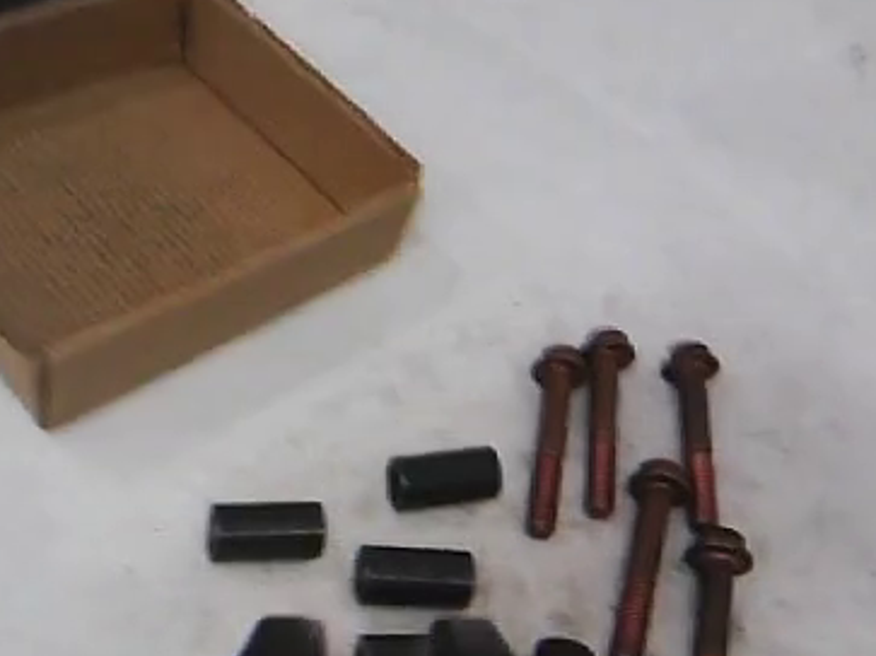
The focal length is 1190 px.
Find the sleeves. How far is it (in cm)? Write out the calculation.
Location: (416, 572)
Edges: (356, 575), (476, 580)
Size in the image = √((476 − 356)² + (580 − 575)²) = 120 px
Real size ≈ 3.5 cm
Distance = focal length × real size ÷ size in the image = 1190 × 3.5 ÷ 120 = 34.7 cm
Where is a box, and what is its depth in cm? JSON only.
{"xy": [230, 321], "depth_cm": 40.4}
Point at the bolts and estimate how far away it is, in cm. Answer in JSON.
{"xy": [640, 563], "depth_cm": 37.4}
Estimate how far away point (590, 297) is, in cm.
45.9
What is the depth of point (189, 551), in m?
0.36
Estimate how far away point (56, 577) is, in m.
0.35
